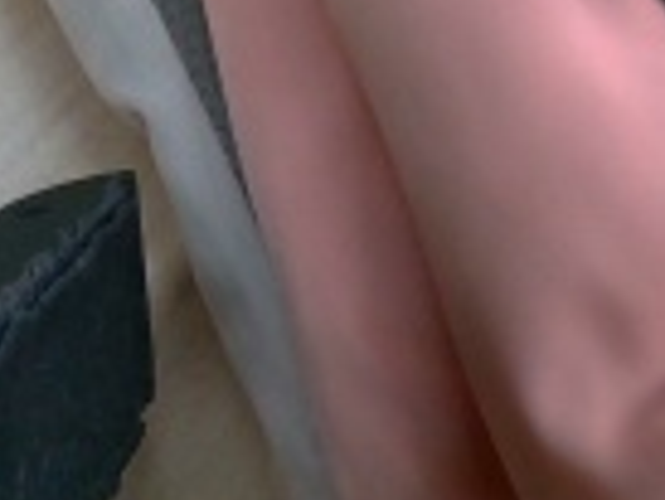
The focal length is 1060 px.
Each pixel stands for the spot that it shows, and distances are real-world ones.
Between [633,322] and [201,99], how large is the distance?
0.147 feet

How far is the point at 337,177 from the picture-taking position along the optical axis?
0.244 feet

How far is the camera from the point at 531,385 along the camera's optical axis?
0.212ft

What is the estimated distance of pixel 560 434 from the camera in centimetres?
6.4

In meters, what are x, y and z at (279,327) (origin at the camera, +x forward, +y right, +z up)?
(0.092, -0.004, -0.006)

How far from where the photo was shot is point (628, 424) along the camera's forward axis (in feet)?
0.206

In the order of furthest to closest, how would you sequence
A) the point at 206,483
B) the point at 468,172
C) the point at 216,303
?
the point at 206,483 > the point at 216,303 > the point at 468,172

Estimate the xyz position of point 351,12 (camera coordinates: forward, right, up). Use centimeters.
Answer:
(6.7, 0.1, 1.5)

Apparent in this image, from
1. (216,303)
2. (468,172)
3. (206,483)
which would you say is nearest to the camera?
(468,172)

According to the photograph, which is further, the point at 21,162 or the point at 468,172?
the point at 21,162

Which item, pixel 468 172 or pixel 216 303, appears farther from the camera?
pixel 216 303

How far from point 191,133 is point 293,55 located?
0.020 m

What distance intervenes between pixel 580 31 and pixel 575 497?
0.029 metres

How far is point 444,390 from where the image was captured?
0.075 metres

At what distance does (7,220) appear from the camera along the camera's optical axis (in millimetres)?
87

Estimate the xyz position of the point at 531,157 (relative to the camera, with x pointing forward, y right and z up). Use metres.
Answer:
(0.061, 0.012, 0.005)

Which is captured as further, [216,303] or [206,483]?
[206,483]

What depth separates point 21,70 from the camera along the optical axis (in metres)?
0.123

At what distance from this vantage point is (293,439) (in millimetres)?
95

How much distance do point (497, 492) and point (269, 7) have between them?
3.8cm

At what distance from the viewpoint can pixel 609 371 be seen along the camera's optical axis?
63 mm

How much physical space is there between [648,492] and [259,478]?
0.199 ft
